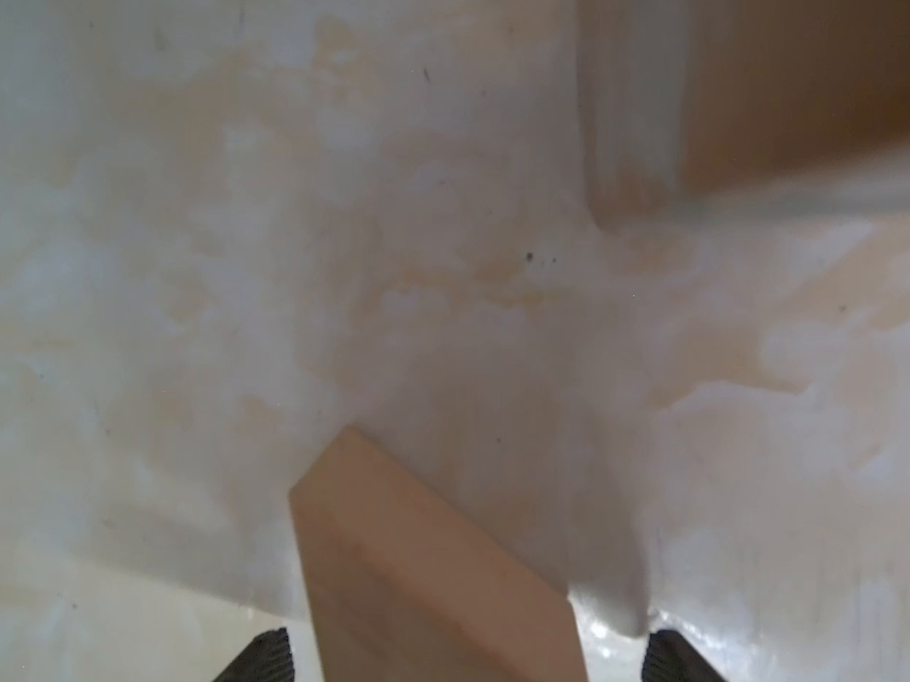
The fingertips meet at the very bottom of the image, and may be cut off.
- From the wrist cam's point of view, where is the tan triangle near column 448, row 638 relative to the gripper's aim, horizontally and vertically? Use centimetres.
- left 0.2 centimetres and up 2.4 centimetres
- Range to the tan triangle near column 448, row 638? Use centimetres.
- 7.3 centimetres
